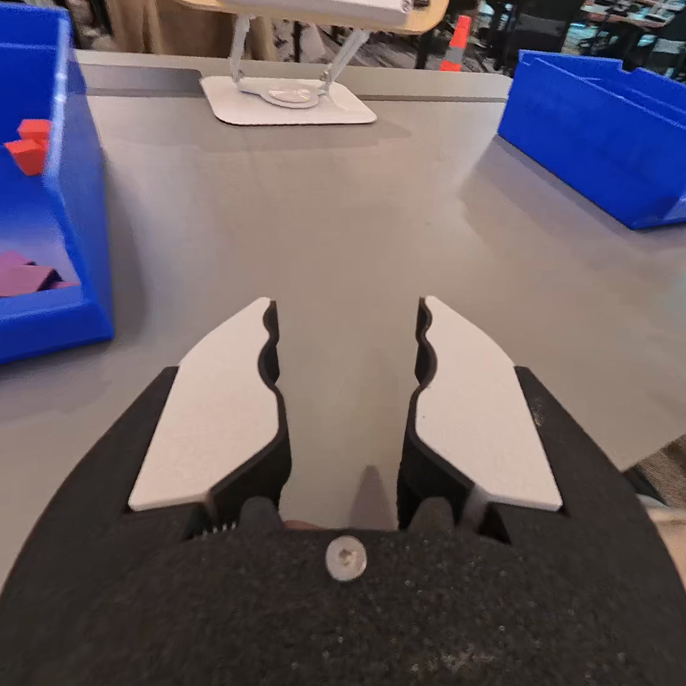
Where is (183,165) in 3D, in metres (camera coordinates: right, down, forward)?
(-0.161, -0.182, 0.337)

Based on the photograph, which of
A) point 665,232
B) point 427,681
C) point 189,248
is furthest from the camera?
point 665,232

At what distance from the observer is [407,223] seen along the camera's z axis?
0.326 m

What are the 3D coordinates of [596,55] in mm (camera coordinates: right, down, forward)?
(2389, -2716, 2950)

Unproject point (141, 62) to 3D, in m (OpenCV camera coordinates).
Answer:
(-0.304, -0.425, 0.492)

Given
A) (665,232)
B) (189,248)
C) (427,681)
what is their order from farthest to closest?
(665,232)
(189,248)
(427,681)

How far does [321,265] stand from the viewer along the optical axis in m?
0.274

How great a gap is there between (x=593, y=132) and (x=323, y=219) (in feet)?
1.135

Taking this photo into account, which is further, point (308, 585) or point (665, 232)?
point (665, 232)

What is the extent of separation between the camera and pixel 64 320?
16.5cm

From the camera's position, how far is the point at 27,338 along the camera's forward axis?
0.166 metres

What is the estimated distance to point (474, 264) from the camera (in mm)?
299

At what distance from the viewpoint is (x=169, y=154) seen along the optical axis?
0.346 metres

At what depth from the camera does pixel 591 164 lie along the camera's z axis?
0.391 meters

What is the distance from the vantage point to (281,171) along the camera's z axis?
355 millimetres

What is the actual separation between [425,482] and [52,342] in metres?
0.194

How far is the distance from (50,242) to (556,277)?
1.363 ft

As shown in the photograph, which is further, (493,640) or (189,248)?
(189,248)

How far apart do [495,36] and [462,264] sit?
322.6 centimetres

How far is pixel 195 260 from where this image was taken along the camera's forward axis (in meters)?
0.258

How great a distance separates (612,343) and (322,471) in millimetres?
246
